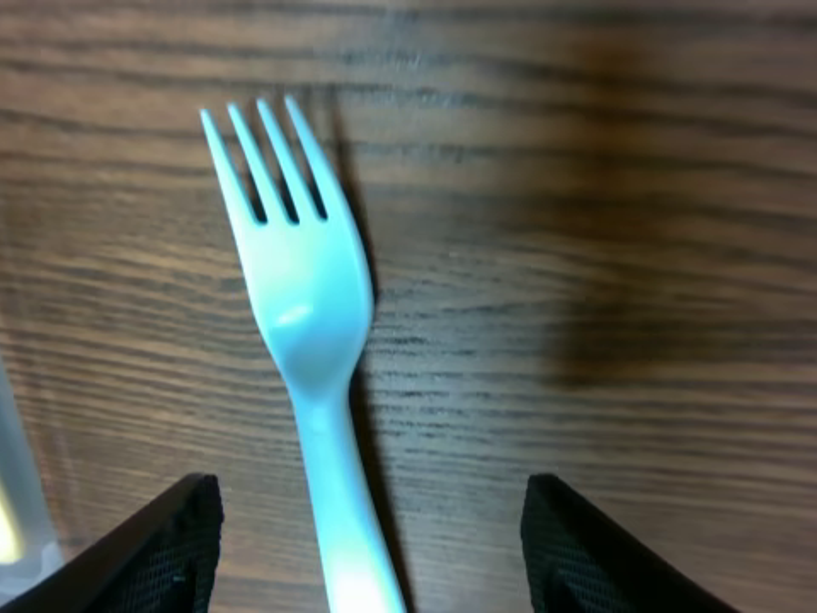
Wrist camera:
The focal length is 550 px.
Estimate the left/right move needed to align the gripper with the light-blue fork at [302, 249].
Left 1.1 cm.
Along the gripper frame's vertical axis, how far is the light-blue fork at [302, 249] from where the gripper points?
Up 3.8 cm.
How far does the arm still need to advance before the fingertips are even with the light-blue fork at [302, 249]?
~2.5 cm.
